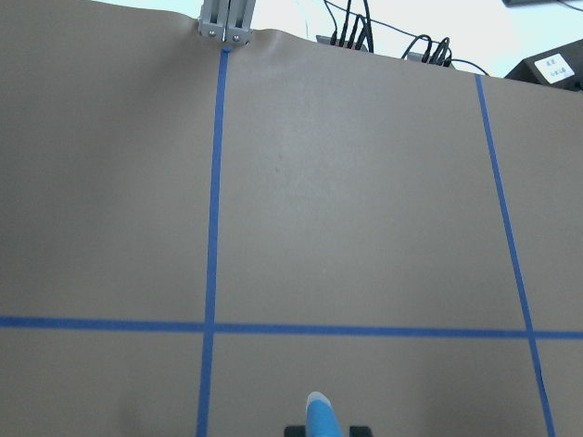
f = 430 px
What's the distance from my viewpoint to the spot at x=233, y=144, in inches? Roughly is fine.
21 inches
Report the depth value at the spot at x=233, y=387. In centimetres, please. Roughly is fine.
42 centimetres
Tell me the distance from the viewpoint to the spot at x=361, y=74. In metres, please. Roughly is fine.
0.62 metres
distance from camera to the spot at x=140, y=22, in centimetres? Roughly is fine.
55 centimetres
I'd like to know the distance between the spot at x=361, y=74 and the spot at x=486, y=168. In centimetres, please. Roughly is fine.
22 centimetres
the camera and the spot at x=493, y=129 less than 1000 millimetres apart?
yes
